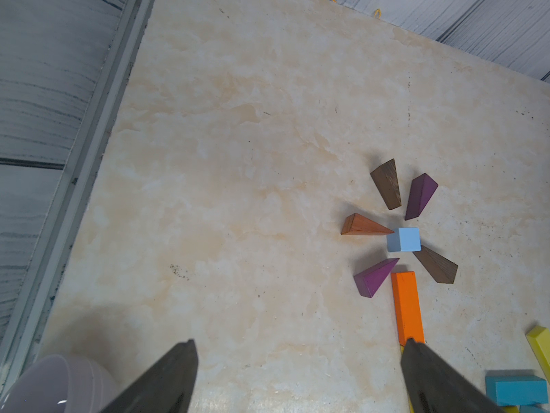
Distance between point (133, 391) and point (286, 307) please
Use cm. Answer in JSON.
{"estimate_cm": 23.3}

Now find how far point (476, 114) is from point (204, 160). Use cm. Answer in JSON.
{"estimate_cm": 45.4}

Compute the depth of point (133, 391) in camera coordinates. Use cm. Answer in JSON.
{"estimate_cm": 6.7}

How far is point (476, 114) from where the picture was taken (cm)? Answer in JSON.
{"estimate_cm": 38.1}

Am I right that point (174, 368) is closer to the camera than point (204, 160), or not? Answer in JSON.
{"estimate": true}

distance camera point (545, 200)
Use cm. Answer in JSON.
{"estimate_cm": 36.1}

Estimate the camera's range to point (122, 281). Use cm. Answer in JSON.
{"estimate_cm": 27.1}

So how far away from us is point (286, 307) in this picture (cm)? Answer in JSON.
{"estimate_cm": 28.2}

